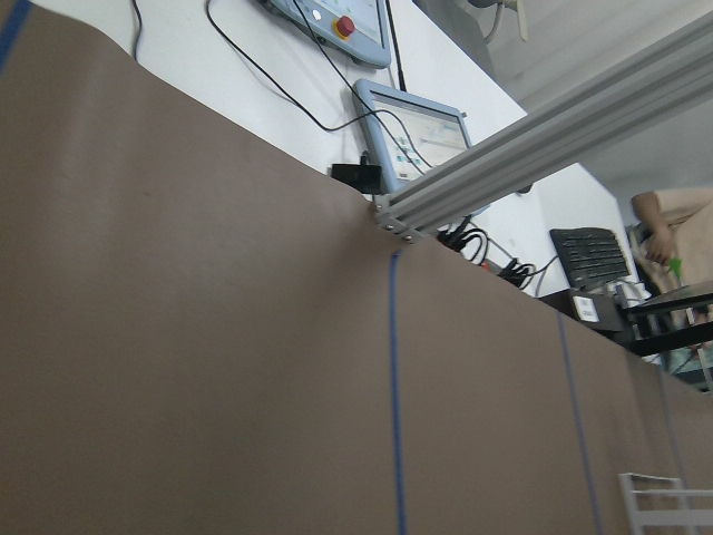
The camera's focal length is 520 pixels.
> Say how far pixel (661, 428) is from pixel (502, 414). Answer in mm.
553mm
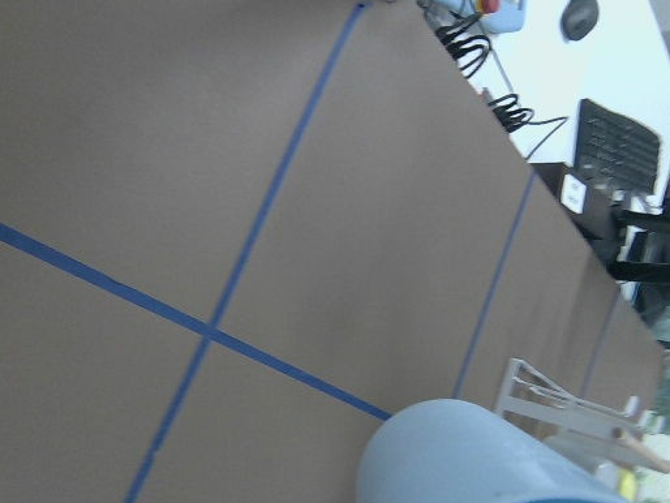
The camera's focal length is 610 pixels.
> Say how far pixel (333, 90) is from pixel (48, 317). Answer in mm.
326mm
